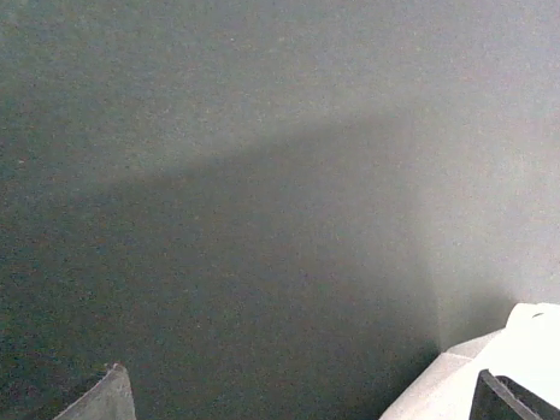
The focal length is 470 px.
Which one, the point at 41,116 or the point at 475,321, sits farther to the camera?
the point at 475,321

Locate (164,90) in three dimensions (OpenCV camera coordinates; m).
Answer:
(-0.028, -0.028, 0.116)

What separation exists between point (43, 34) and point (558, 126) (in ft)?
1.344

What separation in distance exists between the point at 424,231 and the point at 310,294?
86mm

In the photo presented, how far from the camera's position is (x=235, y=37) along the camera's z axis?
0.428 feet

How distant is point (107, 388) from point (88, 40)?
71 mm

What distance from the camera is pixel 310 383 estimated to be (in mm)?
167

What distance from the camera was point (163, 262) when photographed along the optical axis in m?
0.119

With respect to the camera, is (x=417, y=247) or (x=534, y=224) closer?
(x=417, y=247)

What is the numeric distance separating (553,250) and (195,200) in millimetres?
412

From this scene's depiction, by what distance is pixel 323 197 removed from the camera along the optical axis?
0.163m

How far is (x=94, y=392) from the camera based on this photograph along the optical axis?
8.0cm

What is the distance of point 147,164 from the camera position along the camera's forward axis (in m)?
0.114

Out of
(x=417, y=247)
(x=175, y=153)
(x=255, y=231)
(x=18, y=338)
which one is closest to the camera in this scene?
(x=18, y=338)

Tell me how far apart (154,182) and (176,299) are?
0.031 metres

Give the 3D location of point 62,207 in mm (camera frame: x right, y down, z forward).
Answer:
(-45, 0, 100)

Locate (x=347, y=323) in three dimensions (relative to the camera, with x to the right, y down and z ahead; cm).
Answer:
(2.6, 4.4, 18.1)

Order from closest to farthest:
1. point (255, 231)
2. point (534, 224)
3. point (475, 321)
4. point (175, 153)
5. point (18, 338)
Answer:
point (18, 338) < point (175, 153) < point (255, 231) < point (475, 321) < point (534, 224)

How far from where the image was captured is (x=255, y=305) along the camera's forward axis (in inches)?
5.65

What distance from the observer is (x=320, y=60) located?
0.157 m

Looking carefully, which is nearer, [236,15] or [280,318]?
[236,15]

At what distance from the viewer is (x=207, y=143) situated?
0.415ft

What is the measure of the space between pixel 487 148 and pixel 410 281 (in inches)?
4.24
